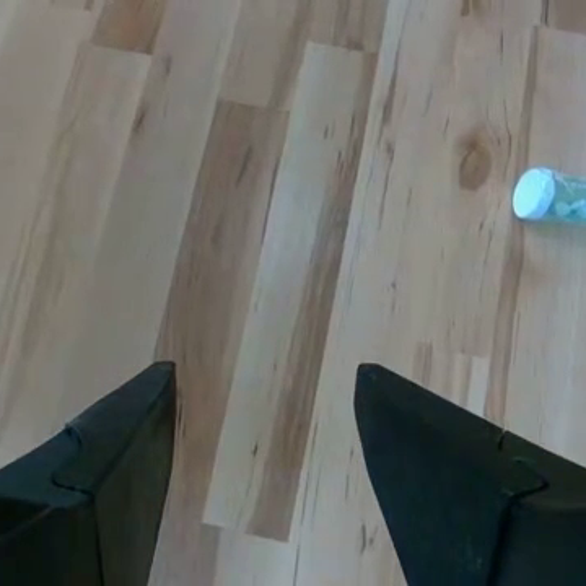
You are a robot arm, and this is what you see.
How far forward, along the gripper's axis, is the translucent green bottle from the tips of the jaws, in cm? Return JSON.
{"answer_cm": 17.9}

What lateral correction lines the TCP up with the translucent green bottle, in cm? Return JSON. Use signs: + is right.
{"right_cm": 16.0}

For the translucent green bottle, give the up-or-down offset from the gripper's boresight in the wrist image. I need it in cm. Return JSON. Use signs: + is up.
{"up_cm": 1.1}

